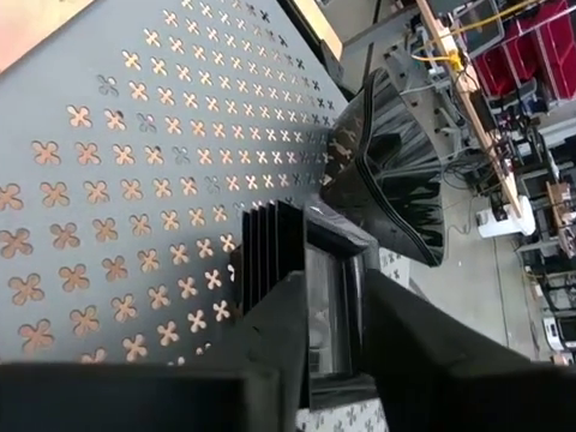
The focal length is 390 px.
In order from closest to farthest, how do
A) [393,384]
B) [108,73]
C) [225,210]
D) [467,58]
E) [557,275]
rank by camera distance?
[393,384] → [108,73] → [225,210] → [467,58] → [557,275]

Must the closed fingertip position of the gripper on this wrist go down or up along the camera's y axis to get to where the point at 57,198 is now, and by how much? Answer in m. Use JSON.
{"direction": "up", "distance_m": 0.024}

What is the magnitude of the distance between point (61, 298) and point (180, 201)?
1.92 inches

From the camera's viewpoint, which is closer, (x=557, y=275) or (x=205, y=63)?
(x=205, y=63)

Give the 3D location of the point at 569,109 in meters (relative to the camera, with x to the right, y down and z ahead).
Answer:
(3.040, -1.147, 4.136)

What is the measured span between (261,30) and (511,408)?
0.200 metres

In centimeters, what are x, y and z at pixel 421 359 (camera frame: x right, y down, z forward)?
(2.3, 2.4, 6.5)

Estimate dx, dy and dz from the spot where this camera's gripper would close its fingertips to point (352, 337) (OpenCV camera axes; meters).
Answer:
(0.012, 0.025, 0.032)

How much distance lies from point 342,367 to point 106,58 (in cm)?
13.1

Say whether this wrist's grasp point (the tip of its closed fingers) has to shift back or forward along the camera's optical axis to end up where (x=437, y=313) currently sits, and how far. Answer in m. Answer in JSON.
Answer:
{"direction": "back", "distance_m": 0.033}

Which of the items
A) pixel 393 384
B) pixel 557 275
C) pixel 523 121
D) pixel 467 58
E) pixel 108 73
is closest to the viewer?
pixel 393 384

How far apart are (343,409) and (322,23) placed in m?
0.602

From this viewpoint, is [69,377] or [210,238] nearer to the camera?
[69,377]

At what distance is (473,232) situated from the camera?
4.173m

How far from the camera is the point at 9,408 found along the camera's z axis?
0.036 meters

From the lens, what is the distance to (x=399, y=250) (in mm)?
208

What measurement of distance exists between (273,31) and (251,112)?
6.2 cm

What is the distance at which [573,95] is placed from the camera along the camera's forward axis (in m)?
3.823

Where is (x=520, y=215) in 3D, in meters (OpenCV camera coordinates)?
(1.537, -0.004, 2.542)

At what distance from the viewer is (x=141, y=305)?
11.3 centimetres

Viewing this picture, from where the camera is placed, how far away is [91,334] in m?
0.100

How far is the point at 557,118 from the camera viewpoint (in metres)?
4.221

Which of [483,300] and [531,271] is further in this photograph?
[531,271]

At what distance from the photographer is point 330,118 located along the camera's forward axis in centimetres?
23.8

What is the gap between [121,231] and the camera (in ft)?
0.374

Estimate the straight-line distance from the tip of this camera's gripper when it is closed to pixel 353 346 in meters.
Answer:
0.043

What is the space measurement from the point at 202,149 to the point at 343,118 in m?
0.100
